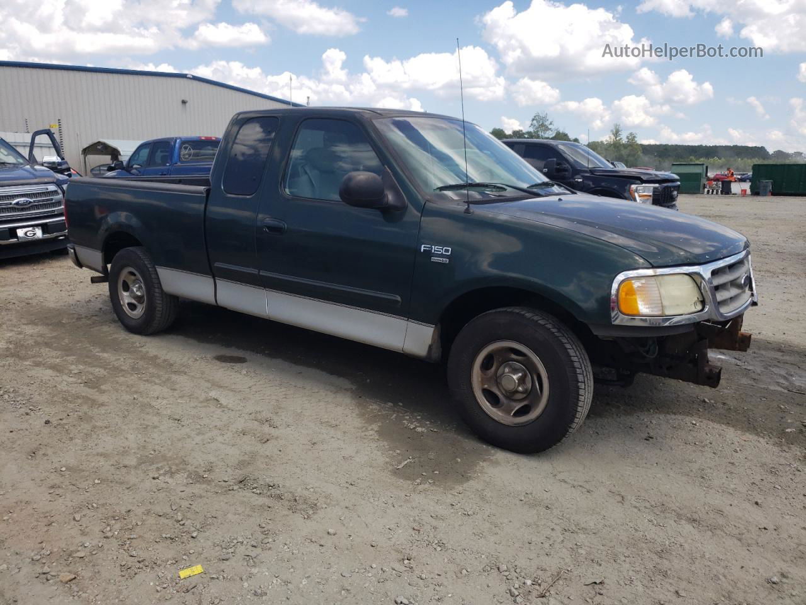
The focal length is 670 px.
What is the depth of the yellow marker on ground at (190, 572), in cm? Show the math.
Edge pixels: (178, 575), (203, 568)
Actual size ≈ 10.3 cm
Apparent size = √((203 - 178)² + (575 - 568)²) = 26 px
Depth = focal length × actual size / apparent size = 670 × 10.3 / 26 = 265.4 cm
